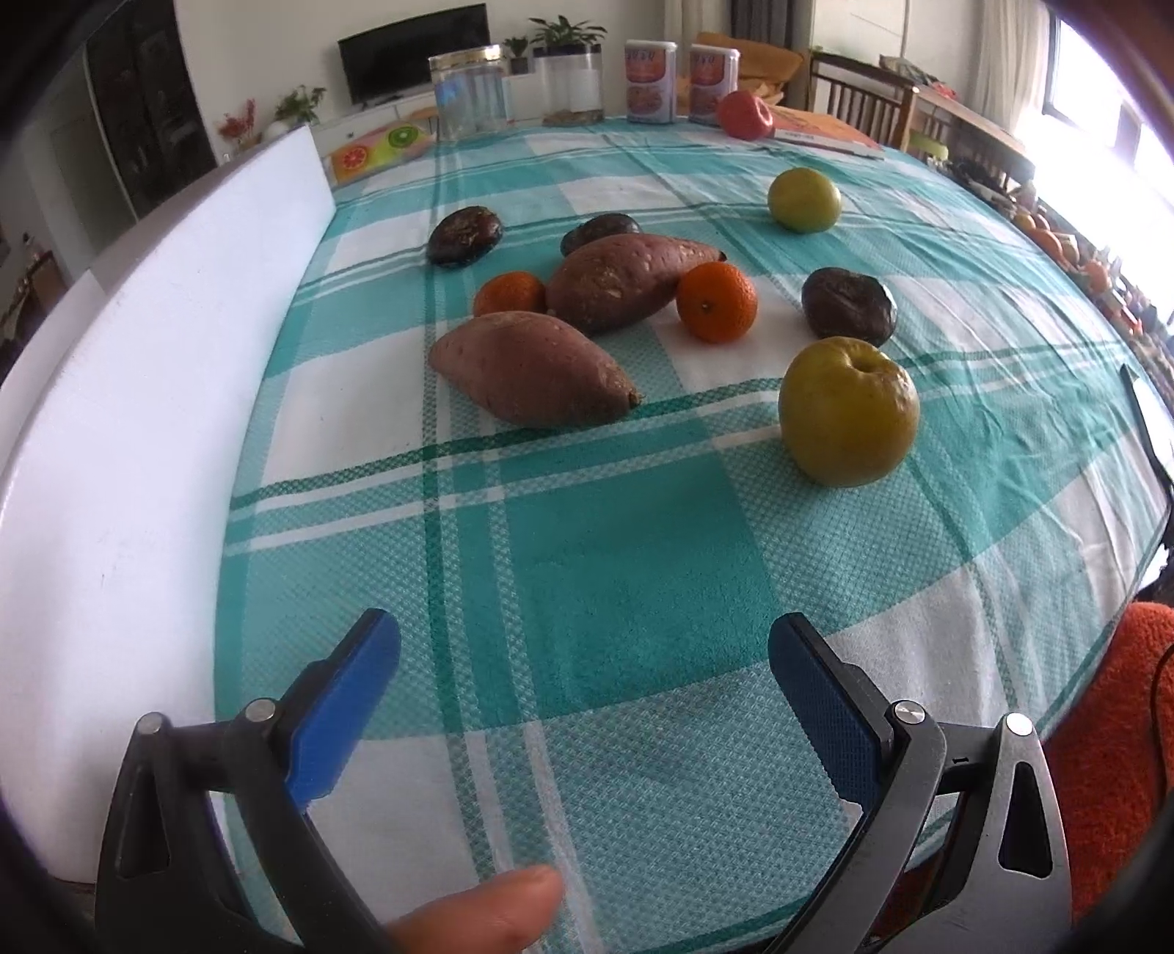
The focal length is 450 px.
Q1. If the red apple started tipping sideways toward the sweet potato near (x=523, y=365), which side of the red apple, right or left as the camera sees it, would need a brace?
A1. left

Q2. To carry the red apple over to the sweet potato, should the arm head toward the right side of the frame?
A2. no

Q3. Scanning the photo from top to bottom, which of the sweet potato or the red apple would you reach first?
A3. the red apple

